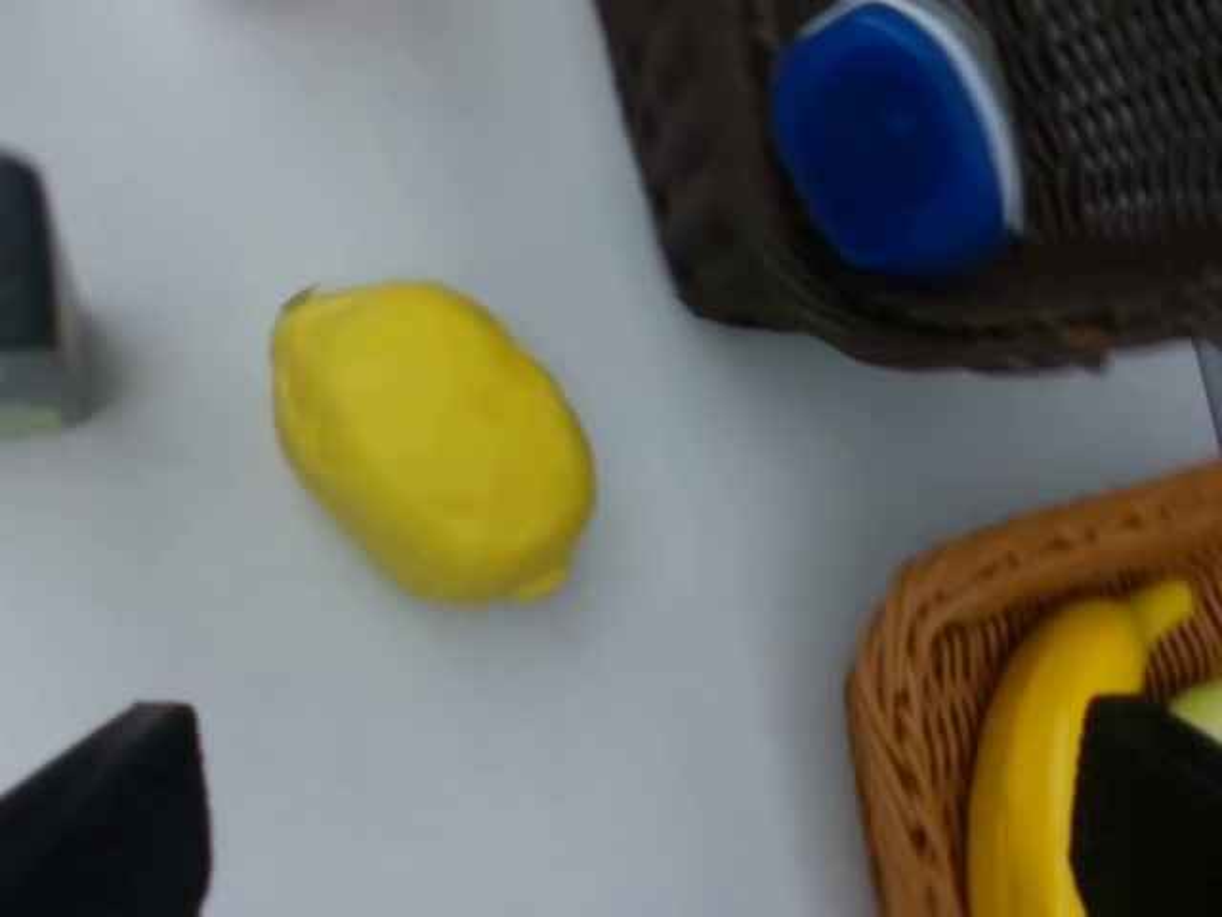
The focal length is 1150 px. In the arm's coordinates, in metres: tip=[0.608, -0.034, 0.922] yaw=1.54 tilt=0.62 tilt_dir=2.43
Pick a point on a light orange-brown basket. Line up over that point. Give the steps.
Light orange-brown basket: at (961, 606)
Going straight down, the gripper lands at: (320, 636)
Gap right in the image ≈ 0.149 m
Gap up in the image ≈ 0.008 m
Image right, in the arm's axes = (cos(yaw), sin(yaw)) = (cos(1.54), sin(1.54)) = (0.031, 1.000)
Image up, in the arm's axes = (-sin(yaw), cos(yaw)) = (-1.000, 0.031)
Move = gap right × image right + gap up × image up = 0.149 × (0.031, 1.000) + 0.008 × (-1.000, 0.031) = (-0.003, 0.149) m
Goal = tip + move = (0.608, -0.034) + (-0.003, 0.149) = (0.605, 0.115) m
Distance to move = √((-0.003)² + 0.149²) = 0.149 m
Already lined up (within 0.02 m)? 0.149 ≥ 0.02, so no
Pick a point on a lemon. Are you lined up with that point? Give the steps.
Lemon: at (434, 438)
Going straight down, the gripper lands at: (320, 636)
Gap right in the image ≈ 0.013 m
Gap up in the image ≈ 0.046 m
Image right, in the arm's axes = (cos(yaw), sin(yaw)) = (cos(1.54), sin(1.54)) = (0.031, 1.000)
Image up, in the arm's axes = (-sin(yaw), cos(yaw)) = (-1.000, 0.031)
Move = gap right × image right + gap up × image up = 0.013 × (0.031, 1.000) + 0.046 × (-1.000, 0.031) = (-0.046, 0.014) m
Goal = tip + move = (0.608, -0.034) + (-0.046, 0.014) = (0.562, -0.020) m
Distance to move = √((-0.046)² + 0.014²) = 0.048 m
Lined up (within 0.02 m)? 0.048 ≥ 0.02, so no
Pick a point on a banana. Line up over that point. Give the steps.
Banana: at (1093, 650)
Going straight down, the gripper lands at: (320, 636)
Gap right in the image ≈ 0.196 m
Gap up in the image ≈ -0.005 m
Image right, in the arm's axes = (cos(yaw), sin(yaw)) = (cos(1.54), sin(1.54)) = (0.031, 1.000)
Image up, in the arm's axes = (-sin(yaw), cos(yaw)) = (-1.000, 0.031)
Move = gap right × image right + gap up × image up = 0.196 × (0.031, 1.000) + (-0.005) × (-1.000, 0.031) = (0.011, 0.196) m
Goal = tip + move = (0.608, -0.034) + (0.011, 0.196) = (0.619, 0.162) m
Distance to move = √(0.011² + 0.196²) = 0.196 m
Already lined up (within 0.02 m)? 0.196 ≥ 0.02, so no
